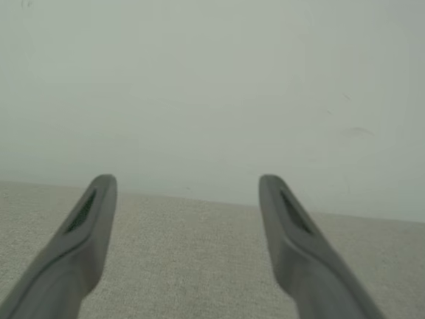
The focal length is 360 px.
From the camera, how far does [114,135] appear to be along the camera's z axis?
64.5cm

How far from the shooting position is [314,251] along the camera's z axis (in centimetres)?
8.0

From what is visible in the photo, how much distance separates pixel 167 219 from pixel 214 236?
65 mm

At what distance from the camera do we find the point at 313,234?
0.086 meters

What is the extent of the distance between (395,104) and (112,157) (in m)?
0.477

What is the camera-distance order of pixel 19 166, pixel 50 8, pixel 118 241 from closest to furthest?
pixel 118 241 < pixel 50 8 < pixel 19 166

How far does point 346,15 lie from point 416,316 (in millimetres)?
409

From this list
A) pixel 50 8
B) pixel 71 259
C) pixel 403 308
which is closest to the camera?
pixel 71 259

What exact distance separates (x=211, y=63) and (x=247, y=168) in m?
0.189

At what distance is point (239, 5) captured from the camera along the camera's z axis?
54.9 cm

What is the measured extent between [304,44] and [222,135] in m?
0.190

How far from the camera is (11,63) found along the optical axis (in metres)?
0.625

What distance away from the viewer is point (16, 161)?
689 mm

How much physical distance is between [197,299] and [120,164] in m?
0.407

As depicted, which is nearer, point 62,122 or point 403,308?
point 403,308

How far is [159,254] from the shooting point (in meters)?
0.357

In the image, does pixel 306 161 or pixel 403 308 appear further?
pixel 306 161

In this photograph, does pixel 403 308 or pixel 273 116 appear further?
pixel 273 116

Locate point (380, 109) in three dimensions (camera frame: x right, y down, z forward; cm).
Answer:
(25.7, -7.8, 57.6)

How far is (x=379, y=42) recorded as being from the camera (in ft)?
1.782

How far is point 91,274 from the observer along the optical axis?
8.0 centimetres

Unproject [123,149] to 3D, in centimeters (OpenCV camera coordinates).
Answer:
(-16.3, -1.9, 65.2)

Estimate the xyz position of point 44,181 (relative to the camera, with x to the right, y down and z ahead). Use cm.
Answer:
(-33.5, 4.3, 69.4)
